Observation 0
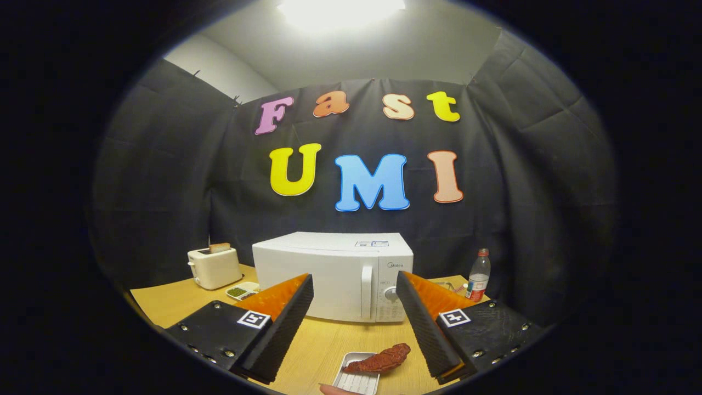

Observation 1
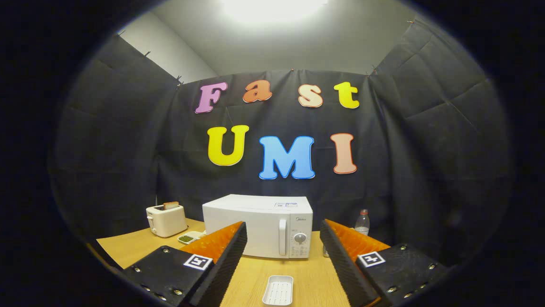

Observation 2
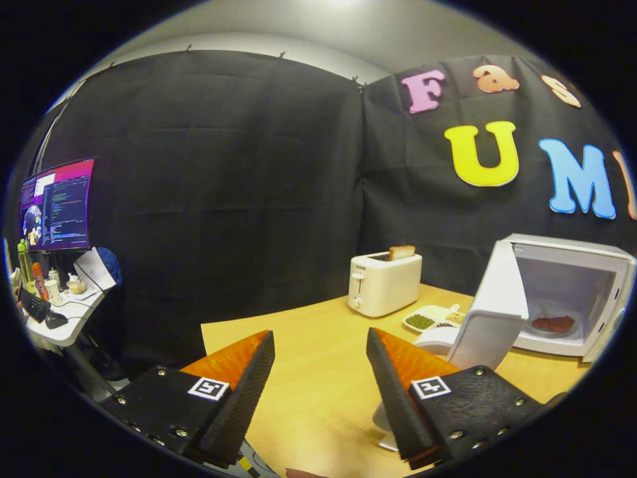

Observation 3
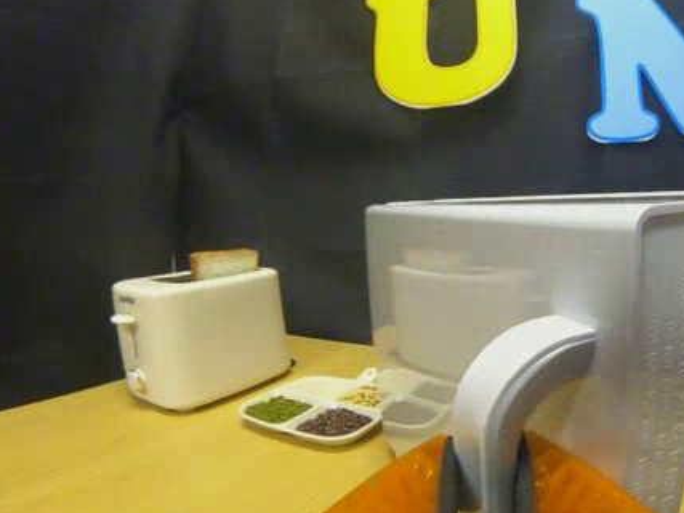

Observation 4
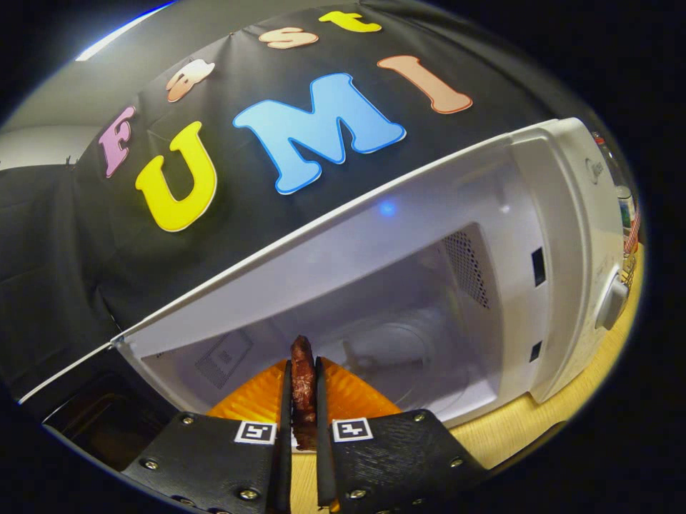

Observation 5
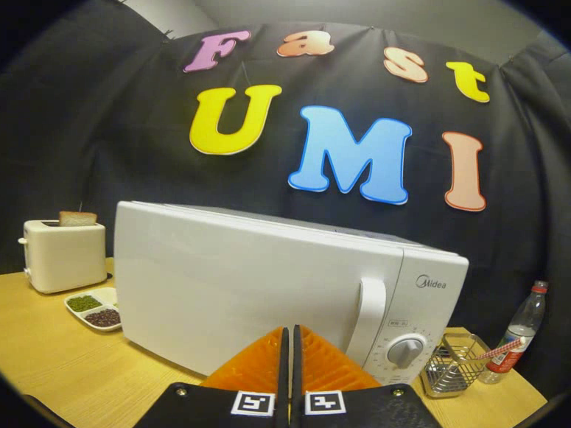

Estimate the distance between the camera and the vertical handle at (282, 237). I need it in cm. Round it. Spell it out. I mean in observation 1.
forty-one centimetres
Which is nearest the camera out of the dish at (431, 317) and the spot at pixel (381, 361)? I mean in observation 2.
the spot at pixel (381, 361)
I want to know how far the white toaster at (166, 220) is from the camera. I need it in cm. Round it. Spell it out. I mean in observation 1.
fifty-two centimetres
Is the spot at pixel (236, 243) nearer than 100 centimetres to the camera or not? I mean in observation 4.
yes
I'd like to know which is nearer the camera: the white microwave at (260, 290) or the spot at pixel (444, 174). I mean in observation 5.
the white microwave at (260, 290)
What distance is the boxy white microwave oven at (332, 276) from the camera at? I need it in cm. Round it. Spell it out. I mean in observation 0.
thirty-five centimetres
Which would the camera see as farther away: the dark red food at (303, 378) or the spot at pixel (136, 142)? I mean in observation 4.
the spot at pixel (136, 142)
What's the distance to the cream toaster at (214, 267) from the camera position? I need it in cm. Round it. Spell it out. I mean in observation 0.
forty-four centimetres
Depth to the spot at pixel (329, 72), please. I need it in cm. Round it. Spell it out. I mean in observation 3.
ninety-one centimetres
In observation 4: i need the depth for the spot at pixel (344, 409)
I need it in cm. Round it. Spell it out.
eight centimetres
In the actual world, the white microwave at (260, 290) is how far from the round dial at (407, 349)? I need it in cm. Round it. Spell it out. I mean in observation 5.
fourteen centimetres
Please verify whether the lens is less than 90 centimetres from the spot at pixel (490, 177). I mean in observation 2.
yes
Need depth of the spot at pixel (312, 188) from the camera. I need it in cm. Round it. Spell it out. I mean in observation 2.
ninety centimetres
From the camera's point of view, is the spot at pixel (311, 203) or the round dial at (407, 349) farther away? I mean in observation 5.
the spot at pixel (311, 203)
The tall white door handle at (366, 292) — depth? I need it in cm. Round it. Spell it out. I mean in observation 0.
thirty-two centimetres
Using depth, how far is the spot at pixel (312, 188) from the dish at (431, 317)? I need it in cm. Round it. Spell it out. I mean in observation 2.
seventy-two centimetres
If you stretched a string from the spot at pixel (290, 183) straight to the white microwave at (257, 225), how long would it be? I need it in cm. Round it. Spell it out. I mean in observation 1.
forty-seven centimetres
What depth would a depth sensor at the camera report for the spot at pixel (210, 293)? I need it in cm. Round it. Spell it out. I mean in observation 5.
twenty centimetres
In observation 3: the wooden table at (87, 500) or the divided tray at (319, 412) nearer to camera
the wooden table
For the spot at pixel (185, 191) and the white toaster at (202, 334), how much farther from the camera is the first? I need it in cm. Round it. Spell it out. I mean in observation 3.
fifty-three centimetres
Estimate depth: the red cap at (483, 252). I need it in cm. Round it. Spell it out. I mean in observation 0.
thirty-five centimetres
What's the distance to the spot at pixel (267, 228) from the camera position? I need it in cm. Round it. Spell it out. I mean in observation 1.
forty-four centimetres
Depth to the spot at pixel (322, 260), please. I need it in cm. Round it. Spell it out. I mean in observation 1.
forty centimetres
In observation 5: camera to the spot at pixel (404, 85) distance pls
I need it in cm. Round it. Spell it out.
sixty-five centimetres
